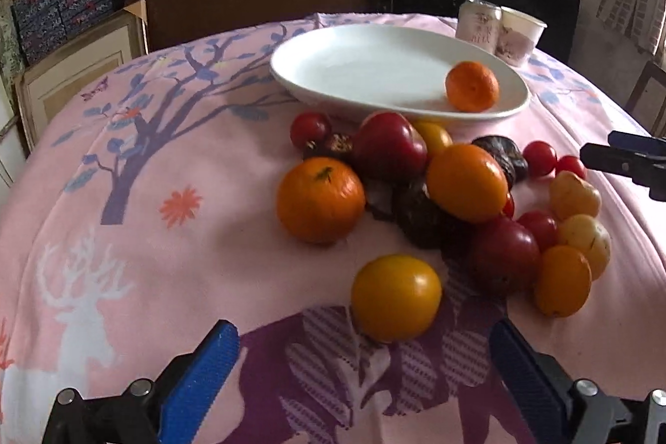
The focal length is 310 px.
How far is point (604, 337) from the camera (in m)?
0.135
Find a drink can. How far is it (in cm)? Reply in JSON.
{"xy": [478, 26], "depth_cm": 33.0}
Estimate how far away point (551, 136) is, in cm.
25.6
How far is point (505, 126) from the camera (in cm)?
25.9
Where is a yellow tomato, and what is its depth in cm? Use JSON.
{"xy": [396, 297], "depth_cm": 11.5}
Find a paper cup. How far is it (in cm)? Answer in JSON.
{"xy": [521, 36], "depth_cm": 33.1}
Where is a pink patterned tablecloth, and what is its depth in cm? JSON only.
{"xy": [118, 259], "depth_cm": 14.9}
